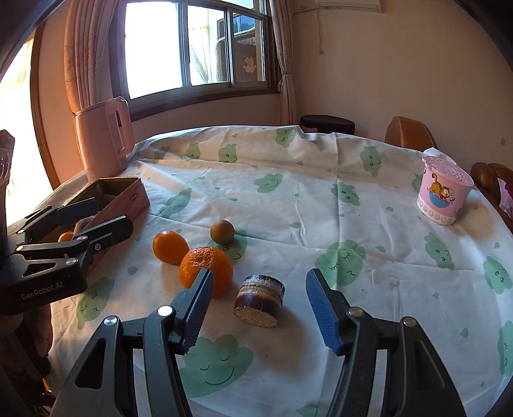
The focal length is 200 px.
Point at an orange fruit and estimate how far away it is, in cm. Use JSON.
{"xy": [204, 257], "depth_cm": 15.2}
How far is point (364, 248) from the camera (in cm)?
18.7
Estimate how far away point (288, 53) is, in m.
1.60
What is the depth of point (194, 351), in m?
0.12
